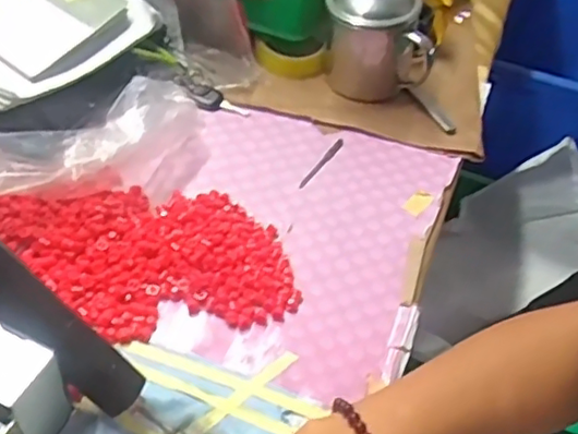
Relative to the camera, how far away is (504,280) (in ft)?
3.424

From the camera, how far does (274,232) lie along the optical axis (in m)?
0.582

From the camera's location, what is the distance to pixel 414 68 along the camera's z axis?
0.821 m

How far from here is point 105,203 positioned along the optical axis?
57.6cm

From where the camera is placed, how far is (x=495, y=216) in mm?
1074

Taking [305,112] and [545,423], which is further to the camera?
[305,112]

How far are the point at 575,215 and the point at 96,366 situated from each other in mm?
864

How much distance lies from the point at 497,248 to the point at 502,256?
0.015 m

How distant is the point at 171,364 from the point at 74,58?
36.6 cm

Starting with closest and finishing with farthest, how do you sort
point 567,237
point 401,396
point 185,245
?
point 401,396
point 185,245
point 567,237

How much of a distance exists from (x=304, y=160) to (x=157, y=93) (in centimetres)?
15.4

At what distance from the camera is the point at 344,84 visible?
773 mm

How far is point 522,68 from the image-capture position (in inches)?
50.46

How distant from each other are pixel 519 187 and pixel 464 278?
17.0 cm

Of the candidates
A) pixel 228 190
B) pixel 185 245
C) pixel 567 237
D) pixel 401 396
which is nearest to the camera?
pixel 401 396

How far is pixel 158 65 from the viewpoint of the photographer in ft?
2.387

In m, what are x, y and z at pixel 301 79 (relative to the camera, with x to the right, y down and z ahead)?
(0.014, -0.160, 0.797)

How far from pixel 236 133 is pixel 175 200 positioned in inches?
4.86

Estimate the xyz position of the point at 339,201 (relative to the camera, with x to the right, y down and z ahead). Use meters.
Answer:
(0.047, -0.014, 0.627)

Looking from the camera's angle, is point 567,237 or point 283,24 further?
point 567,237

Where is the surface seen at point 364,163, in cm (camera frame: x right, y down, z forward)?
(7.5, -5.3, 67.5)

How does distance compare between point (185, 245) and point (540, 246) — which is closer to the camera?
point (185, 245)

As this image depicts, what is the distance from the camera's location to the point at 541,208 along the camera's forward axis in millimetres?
1072
